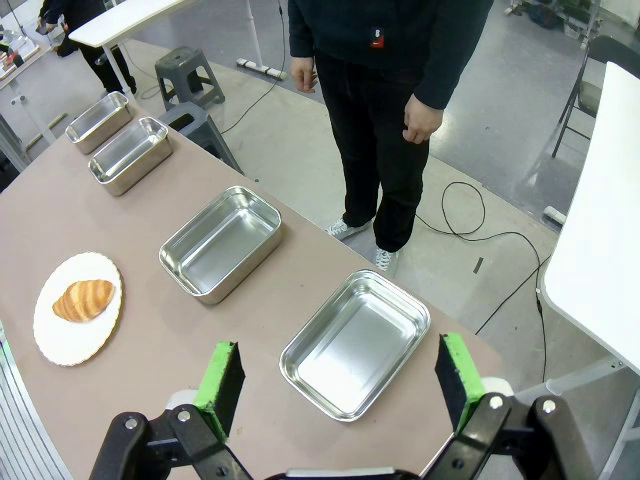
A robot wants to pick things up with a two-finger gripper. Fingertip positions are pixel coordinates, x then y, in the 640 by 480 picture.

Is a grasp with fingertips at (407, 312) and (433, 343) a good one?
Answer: No

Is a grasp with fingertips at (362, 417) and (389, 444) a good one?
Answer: No

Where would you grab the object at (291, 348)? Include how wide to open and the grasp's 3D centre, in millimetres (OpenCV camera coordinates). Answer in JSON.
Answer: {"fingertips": [[381, 364], [407, 379]], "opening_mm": 40, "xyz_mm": [96, 163, 448]}

